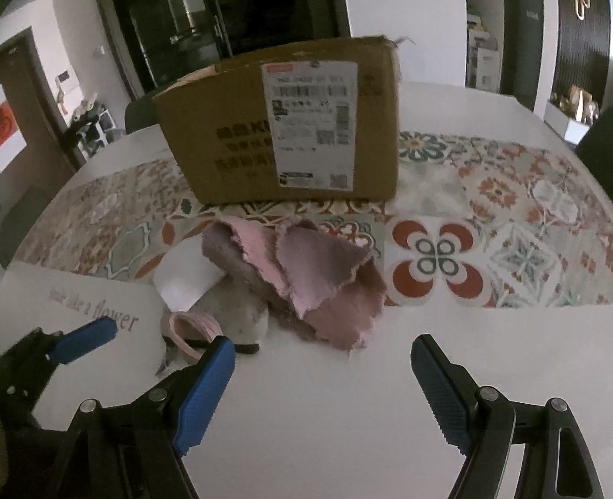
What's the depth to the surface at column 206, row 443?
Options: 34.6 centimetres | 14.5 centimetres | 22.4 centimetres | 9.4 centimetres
14.5 centimetres
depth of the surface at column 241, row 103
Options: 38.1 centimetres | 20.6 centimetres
20.6 centimetres
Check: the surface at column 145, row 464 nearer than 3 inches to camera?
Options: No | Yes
Yes
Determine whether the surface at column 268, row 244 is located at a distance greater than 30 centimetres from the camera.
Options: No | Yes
No
